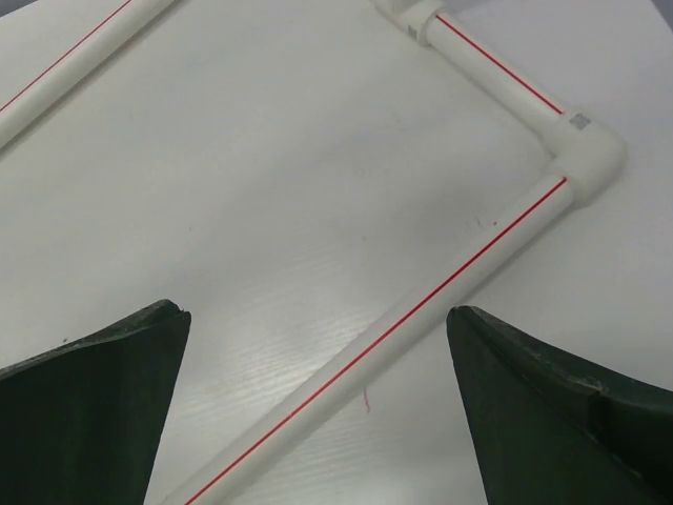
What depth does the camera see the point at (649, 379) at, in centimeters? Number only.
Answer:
28.9
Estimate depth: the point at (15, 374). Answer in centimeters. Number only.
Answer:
8.0
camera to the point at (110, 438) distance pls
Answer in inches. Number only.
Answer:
3.7
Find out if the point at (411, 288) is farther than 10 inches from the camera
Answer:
yep
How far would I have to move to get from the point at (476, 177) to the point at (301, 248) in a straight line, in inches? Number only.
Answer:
5.6
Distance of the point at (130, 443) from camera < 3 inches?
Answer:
nope
